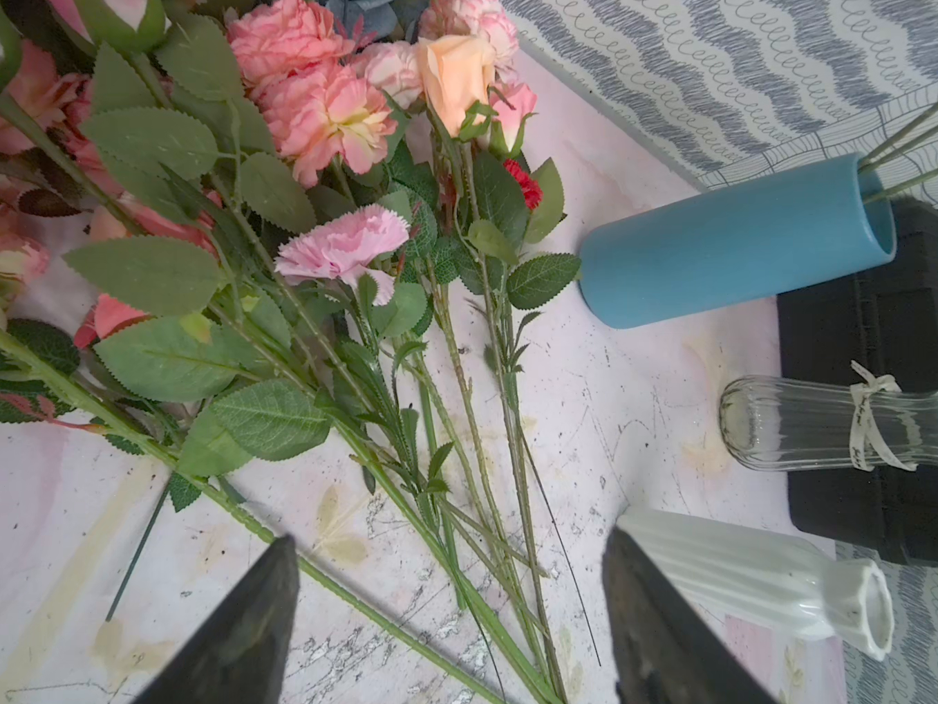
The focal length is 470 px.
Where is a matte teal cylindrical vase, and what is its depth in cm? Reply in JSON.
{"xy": [772, 234], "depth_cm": 31.8}
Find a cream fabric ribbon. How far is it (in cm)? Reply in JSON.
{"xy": [864, 436], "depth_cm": 44.4}
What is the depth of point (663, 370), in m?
0.510
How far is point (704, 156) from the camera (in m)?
0.612
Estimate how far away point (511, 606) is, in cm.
35.3
